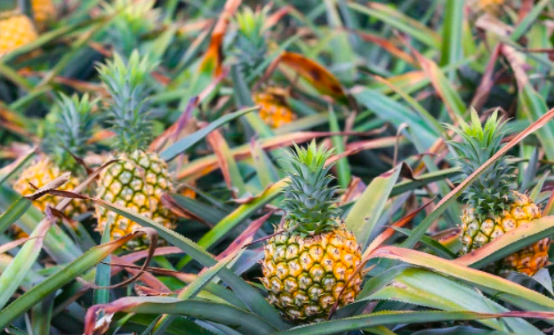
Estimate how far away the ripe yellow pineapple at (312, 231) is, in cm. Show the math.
Opposite edges: (286, 154), (331, 314)
True size ≈ 20.4 cm
Size in pixels = √((331 − 286)² + (314 − 154)²) = 166 px
Focal length ≈ 1400 px
Depth = focal length × true size / size in pixels = 1400 × 20.4 / 166 = 172.0 cm
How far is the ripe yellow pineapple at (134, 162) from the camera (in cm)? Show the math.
Opposite edges: (113, 51), (124, 236)
True size ≈ 26.1 cm
Size in pixels = √((124 − 113)² + (236 − 51)²) = 185 px
Depth = focal length × true size / size in pixels = 1400 × 26.1 / 185 = 197.5 cm
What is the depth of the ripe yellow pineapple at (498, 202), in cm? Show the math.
Opposite edges: (473, 107), (524, 274)
True size ≈ 21.9 cm
Size in pixels = √((524 − 473)² + (274 − 107)²) = 175 px
Depth = focal length × true size / size in pixels = 1400 × 21.9 / 175 = 175.2 cm
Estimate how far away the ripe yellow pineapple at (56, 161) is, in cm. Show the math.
Opposite edges: (59, 92), (47, 207)
True size ≈ 17.2 cm
Size in pixels = √((59 − 47)² + (207 − 92)²) = 116 px
Depth = focal length × true size / size in pixels = 1400 × 17.2 / 116 = 207.6 cm
